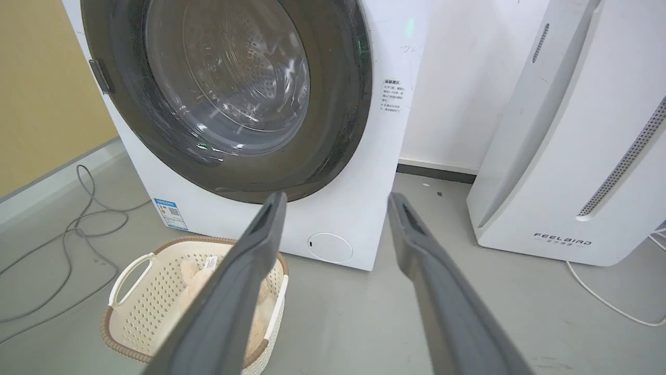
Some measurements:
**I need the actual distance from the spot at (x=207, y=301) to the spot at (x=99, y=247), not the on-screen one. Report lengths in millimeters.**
Approximately 927mm.

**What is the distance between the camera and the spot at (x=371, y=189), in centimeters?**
Approximately 48.9cm.

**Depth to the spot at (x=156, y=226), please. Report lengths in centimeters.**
Approximately 78.5cm.

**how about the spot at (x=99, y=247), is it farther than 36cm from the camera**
Yes.

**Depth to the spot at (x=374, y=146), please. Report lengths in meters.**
Approximately 0.434m.

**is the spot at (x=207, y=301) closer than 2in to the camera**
No.

